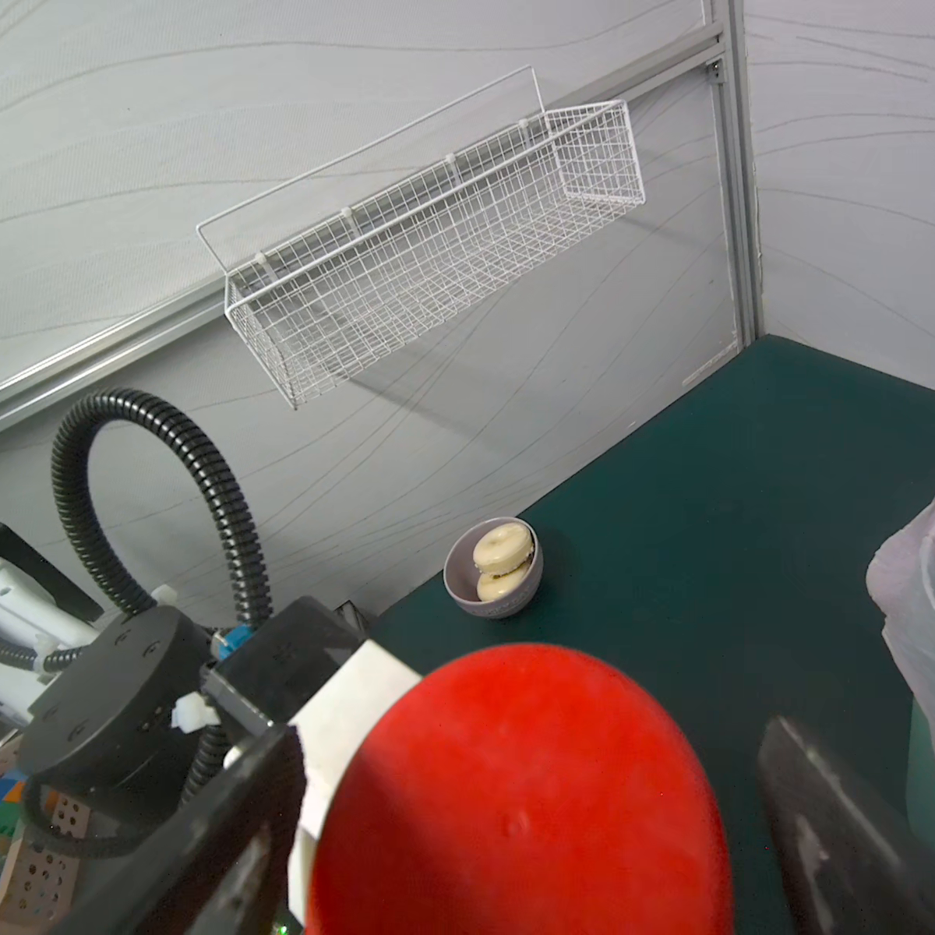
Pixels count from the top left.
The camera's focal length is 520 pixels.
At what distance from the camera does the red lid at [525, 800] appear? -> 8.3 centimeters.
